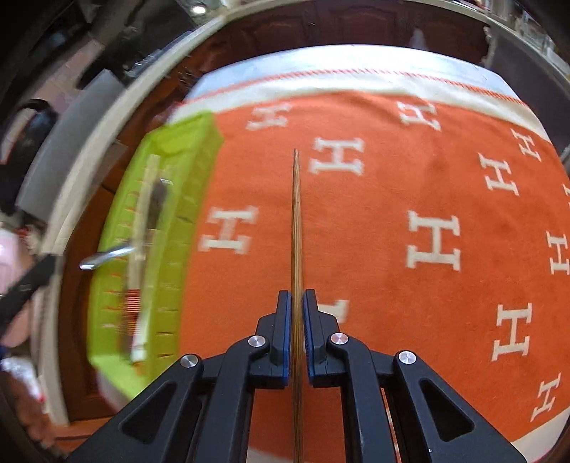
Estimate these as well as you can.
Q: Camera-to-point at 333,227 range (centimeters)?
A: 16.6
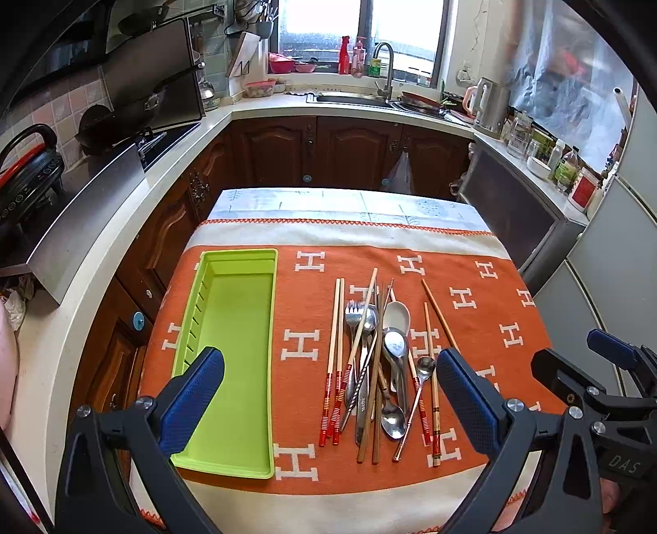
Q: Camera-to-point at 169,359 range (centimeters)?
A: 28.3
